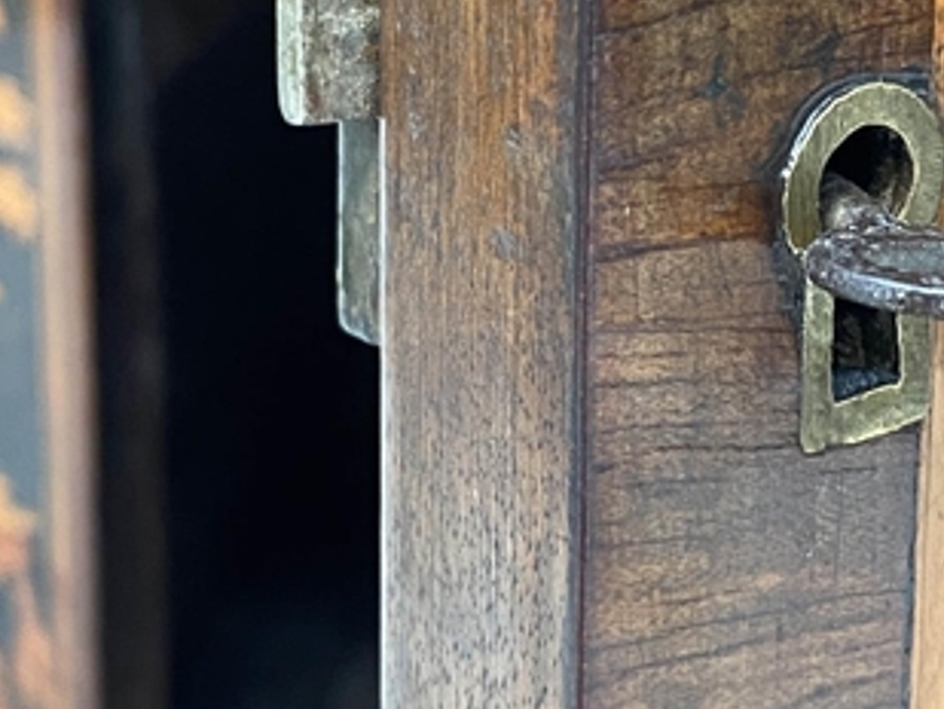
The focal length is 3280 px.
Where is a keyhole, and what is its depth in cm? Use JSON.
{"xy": [850, 319], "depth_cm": 35.6}
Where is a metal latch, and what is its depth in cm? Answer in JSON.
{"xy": [337, 47], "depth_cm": 35.9}
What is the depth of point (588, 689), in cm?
33.5
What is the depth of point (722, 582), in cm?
34.3
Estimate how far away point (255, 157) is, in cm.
42.7
